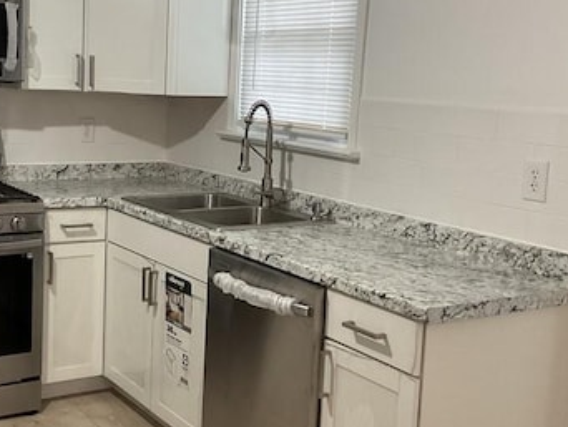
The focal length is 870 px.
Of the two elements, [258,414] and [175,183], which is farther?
[175,183]

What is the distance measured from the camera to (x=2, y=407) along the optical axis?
136 inches

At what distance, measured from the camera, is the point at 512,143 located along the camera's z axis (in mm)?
2712

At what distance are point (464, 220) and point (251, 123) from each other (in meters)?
1.24

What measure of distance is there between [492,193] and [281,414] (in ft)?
3.09

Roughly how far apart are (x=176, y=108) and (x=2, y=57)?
107 centimetres

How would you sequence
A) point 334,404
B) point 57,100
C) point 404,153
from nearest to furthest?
point 334,404
point 404,153
point 57,100

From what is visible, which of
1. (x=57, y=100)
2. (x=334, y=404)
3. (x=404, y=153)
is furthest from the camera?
(x=57, y=100)

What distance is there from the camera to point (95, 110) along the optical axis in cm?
426

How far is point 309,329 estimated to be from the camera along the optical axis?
2.53 m

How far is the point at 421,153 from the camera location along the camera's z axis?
302cm

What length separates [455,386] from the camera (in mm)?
2300

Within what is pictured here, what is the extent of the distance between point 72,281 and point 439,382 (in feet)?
6.18

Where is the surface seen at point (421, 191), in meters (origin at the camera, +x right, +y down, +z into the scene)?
(0.46, -0.07, 3.03)

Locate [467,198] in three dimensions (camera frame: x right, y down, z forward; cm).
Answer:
(58, -5, 286)

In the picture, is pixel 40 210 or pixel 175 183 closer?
pixel 40 210

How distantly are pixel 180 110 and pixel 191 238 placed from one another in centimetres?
143

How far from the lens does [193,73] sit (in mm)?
3852

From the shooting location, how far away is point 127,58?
3816 millimetres

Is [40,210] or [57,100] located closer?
[40,210]

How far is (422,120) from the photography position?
9.88 feet

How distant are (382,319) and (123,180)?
2282mm

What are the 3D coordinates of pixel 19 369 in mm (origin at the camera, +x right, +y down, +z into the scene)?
(-1086, 643, 3490)
